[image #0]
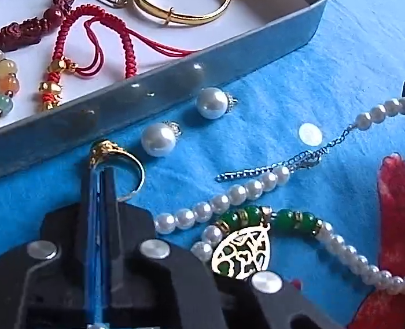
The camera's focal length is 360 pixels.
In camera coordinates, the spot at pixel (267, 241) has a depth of 12.9cm.
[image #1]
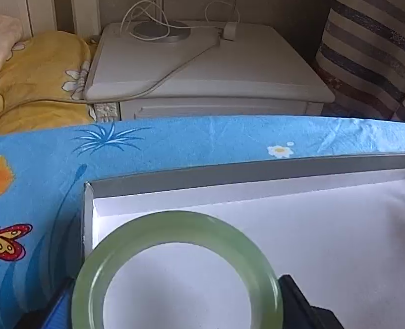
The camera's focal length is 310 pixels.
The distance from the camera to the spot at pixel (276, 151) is 23.7cm.
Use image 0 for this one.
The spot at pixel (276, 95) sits 17.3cm from the camera.
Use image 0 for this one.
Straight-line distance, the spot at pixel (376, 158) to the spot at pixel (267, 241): 7.7cm.
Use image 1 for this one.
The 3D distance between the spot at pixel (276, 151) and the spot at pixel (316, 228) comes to 7.4cm.
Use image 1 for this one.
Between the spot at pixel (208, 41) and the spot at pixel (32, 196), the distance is 65.9cm.
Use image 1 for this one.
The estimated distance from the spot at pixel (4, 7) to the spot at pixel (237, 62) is 66.6cm.
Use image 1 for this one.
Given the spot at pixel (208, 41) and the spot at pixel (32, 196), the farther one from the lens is the spot at pixel (208, 41).
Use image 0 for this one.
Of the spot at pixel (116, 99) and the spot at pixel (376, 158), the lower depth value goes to the spot at pixel (116, 99).
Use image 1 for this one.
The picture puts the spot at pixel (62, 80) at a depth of 58.2cm.
